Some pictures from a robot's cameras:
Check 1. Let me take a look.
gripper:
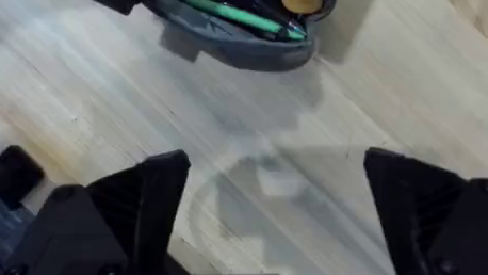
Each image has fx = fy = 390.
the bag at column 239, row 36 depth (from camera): 30.8 cm
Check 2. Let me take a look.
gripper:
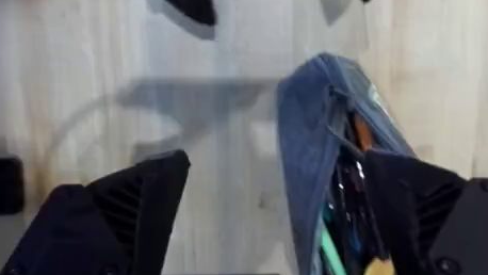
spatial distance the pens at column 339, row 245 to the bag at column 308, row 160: 10.6 cm
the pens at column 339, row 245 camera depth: 33.4 cm
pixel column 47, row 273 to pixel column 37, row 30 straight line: 25.5 cm
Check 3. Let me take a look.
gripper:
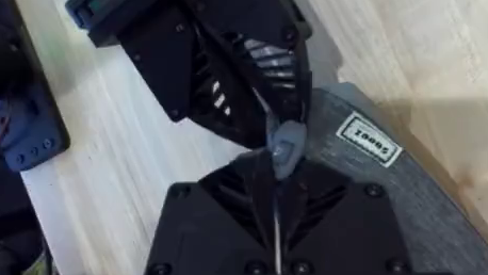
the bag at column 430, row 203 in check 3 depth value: 21.0 cm
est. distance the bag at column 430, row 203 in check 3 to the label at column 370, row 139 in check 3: 4.8 cm
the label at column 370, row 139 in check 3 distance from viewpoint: 22.5 cm
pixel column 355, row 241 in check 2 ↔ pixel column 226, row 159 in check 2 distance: 13.2 cm
